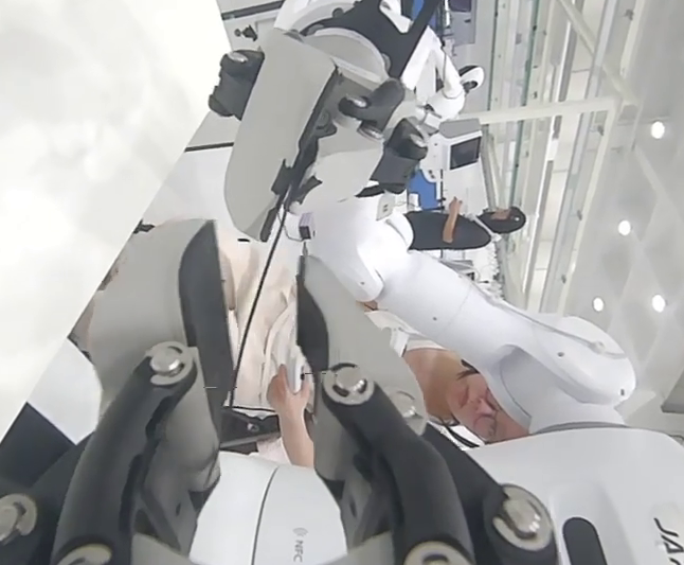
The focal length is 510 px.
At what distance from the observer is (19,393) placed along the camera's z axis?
287 mm

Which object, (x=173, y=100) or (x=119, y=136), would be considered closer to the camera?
(x=119, y=136)

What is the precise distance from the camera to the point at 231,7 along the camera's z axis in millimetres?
1027

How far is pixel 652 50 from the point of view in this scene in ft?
13.178

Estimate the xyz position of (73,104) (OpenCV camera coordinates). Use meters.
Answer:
(-0.205, -0.137, 0.336)

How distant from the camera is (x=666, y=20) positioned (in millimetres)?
3807

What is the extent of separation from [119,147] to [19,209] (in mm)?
125

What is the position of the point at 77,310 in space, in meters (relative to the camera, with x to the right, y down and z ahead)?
(-0.200, 0.022, 0.339)

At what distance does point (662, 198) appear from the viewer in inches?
168.92

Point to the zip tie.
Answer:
(263, 279)

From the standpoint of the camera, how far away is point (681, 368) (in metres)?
4.498

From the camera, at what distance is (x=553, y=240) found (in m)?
5.462

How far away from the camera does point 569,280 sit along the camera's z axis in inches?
219.86

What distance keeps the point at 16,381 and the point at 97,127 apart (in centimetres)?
20.8

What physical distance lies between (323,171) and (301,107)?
0.031 meters

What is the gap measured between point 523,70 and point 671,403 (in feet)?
11.006
